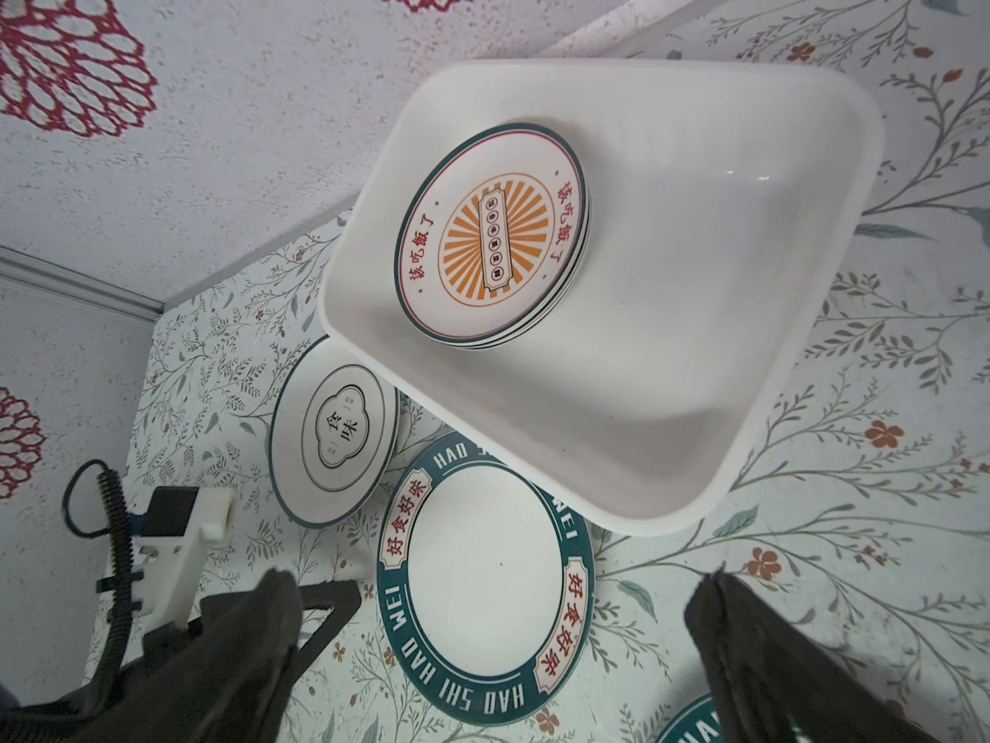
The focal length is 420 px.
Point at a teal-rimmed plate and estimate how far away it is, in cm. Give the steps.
Position in the image: (487, 579)
Opposite edges: (383, 525), (577, 658)
Apparent size = √((577 - 383)² + (658 - 525)²) = 235 px
True size ≈ 18.0 cm
Distance = focal length × true size / apparent size = 420 × 18.0 / 235 = 32.2 cm
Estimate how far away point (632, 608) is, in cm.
25.9
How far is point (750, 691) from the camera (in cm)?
8.1
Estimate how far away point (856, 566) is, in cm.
21.4
